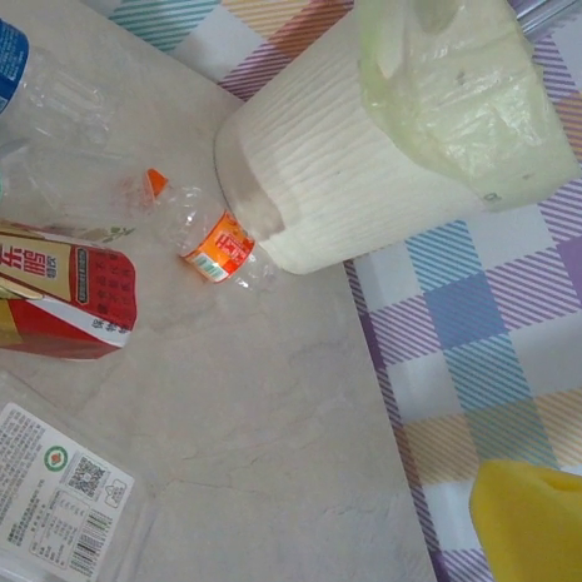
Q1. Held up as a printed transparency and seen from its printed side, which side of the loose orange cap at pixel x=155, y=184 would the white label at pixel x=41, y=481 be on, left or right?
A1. left

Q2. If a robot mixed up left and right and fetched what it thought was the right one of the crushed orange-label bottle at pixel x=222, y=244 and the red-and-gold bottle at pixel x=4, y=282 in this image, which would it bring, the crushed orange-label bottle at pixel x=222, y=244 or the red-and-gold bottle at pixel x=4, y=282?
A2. the red-and-gold bottle

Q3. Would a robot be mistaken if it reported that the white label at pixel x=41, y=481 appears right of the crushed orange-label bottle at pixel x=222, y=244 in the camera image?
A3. yes

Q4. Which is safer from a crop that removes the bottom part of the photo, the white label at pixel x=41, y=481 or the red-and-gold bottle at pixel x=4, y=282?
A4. the red-and-gold bottle

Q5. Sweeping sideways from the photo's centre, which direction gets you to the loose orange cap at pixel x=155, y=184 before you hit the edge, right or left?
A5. left

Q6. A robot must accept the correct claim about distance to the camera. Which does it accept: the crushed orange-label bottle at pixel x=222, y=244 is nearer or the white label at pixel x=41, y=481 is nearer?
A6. the white label is nearer

